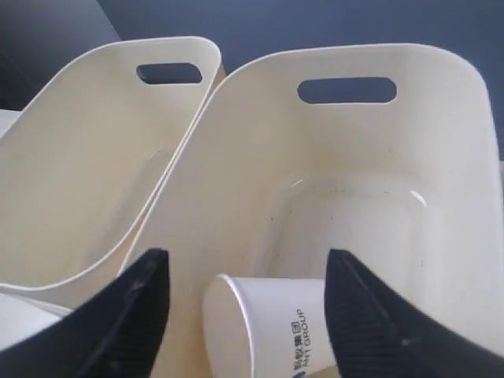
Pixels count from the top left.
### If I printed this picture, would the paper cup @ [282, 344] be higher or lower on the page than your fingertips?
Lower.

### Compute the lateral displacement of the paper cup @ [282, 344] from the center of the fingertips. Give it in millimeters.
Right by 18 millimeters.

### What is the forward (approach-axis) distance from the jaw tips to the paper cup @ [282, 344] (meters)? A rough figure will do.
0.06 meters.

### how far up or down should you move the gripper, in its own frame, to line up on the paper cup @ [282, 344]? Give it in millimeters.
Down by 86 millimeters.

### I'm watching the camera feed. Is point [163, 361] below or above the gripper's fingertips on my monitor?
Below.

